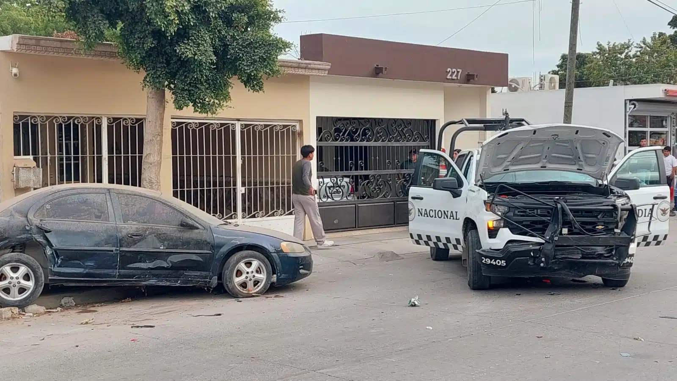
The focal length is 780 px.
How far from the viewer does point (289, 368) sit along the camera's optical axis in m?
6.15

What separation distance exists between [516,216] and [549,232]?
1.37ft

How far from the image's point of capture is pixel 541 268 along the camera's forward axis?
8875 mm

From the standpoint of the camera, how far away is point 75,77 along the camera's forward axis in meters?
12.2

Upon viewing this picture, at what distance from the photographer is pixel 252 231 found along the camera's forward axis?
31.8 feet

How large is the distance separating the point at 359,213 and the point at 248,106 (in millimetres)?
3534

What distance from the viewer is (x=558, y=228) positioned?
8797mm

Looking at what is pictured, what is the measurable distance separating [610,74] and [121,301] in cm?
3901

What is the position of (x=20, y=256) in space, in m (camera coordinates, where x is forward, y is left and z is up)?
(8.59, 3.53, -0.74)

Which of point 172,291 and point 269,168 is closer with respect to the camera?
point 172,291

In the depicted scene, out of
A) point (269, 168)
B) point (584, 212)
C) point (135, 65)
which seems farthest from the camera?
point (269, 168)

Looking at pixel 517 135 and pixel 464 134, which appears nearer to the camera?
pixel 517 135

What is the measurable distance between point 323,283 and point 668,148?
12924mm

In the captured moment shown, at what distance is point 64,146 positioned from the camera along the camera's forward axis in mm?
12273

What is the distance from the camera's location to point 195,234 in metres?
9.30

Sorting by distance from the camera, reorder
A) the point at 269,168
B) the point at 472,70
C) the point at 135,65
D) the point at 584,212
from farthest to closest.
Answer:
1. the point at 472,70
2. the point at 269,168
3. the point at 135,65
4. the point at 584,212

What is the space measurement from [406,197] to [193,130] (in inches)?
222

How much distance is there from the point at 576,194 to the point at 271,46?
4.81m

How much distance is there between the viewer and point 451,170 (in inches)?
452

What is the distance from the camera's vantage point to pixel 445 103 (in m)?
19.8

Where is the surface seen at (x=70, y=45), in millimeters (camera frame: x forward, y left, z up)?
(11727, 4052, 2188)

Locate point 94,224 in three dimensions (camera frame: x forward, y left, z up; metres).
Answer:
(8.94, 2.81, -0.39)

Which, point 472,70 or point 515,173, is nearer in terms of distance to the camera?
point 515,173
